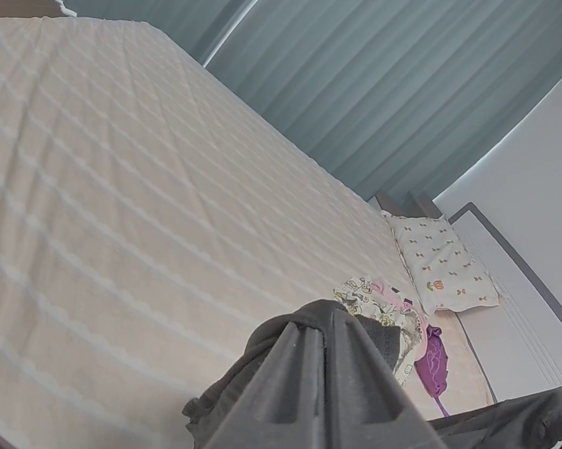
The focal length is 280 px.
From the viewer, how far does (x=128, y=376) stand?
312 millimetres

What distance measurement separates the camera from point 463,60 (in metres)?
1.246

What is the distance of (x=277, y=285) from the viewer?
61.1 cm

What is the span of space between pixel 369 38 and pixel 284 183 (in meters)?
1.047

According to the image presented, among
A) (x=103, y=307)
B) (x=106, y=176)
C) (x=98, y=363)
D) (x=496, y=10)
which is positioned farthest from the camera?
(x=496, y=10)

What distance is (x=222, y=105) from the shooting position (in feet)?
3.420

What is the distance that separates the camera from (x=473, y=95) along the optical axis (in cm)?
136.6

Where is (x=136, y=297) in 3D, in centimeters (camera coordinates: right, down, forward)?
(-21.0, 11.0, 38.7)

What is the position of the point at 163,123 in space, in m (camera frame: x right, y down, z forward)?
(-0.322, -0.258, 0.688)

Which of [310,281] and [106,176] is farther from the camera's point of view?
[310,281]

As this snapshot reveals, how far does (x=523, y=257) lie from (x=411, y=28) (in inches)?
54.97

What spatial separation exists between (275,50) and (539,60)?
1.797 m

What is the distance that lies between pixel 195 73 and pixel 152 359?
1082 mm

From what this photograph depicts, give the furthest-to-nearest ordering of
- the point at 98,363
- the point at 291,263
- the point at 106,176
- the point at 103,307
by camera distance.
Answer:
the point at 291,263
the point at 106,176
the point at 103,307
the point at 98,363

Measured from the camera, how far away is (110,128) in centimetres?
53.7

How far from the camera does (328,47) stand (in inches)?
52.27

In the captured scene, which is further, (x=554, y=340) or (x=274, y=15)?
(x=274, y=15)

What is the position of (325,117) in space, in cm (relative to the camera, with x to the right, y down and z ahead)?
(26.1, -65.2, 158.0)

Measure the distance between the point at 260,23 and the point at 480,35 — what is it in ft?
4.439

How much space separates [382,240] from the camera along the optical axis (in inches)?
50.58

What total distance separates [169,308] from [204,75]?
105.5 centimetres

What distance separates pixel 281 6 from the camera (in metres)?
1.221

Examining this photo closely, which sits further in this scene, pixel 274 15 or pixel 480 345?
pixel 274 15
